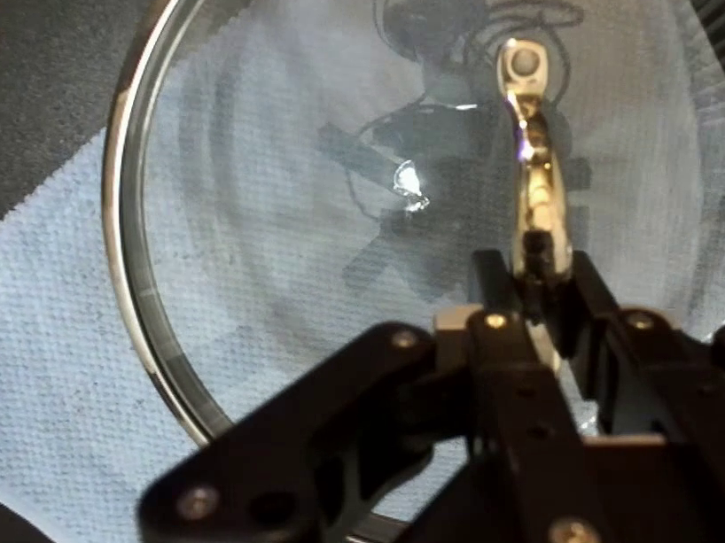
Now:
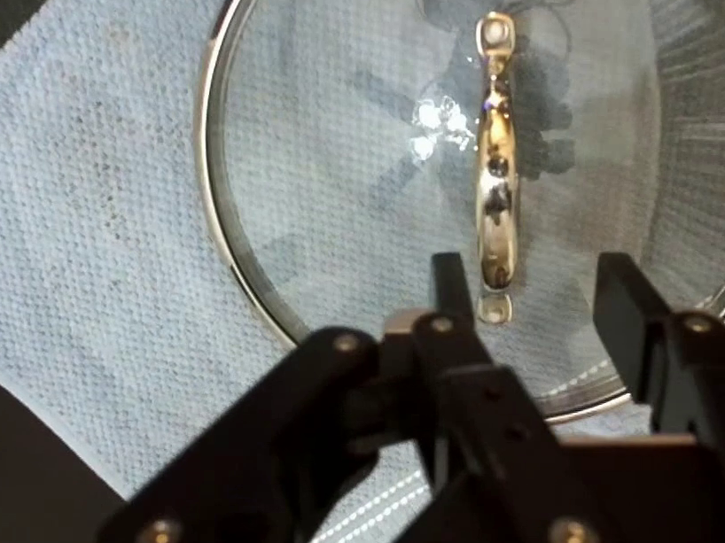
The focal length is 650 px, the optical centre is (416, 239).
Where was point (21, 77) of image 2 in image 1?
[52, 217]
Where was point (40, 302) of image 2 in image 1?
[62, 426]
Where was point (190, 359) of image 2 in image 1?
hidden
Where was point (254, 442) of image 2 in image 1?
on the gripper
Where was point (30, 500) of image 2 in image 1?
out of view
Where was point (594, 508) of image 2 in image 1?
on the gripper
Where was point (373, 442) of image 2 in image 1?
on the gripper
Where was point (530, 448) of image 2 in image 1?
on the gripper
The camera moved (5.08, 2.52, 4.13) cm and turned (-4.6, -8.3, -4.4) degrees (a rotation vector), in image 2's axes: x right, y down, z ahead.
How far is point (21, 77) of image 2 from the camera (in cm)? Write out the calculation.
In image 1: (52, 217)
Lens distortion: small
Without the rotation = (52, 217) rotated by (4.6, 8.3, 4.4) degrees = (169, 145)
Parallax in x = 169 - 21 = 148 px
Pixels from centre = 169 - 416 = -247 px
Depth = (focal length * move right - pixels from centre * move ahead) / parallax = (650 * 5.08 - (-247) * 4.13) / 148 = (3302 - (-1020.11)) / 148 = 4322.11 / 148 = 29.2 cm
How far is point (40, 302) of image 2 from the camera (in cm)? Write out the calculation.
In image 1: (62, 426)
Lens distortion: small
Without the rotation = (62, 426) rotated by (4.6, 8.3, 4.4) degrees = (171, 339)
Parallax in x = 171 - 40 = 131 px
Pixels from centre = 171 - 416 = -245 px
Depth = (focal length * move right - pixels from centre * move ahead) / parallax = (650 * 5.08 - (-245) * 4.13) / 131 = (3302 - (-1011.85)) / 131 = 4313.85 / 131 = 32.9 cm
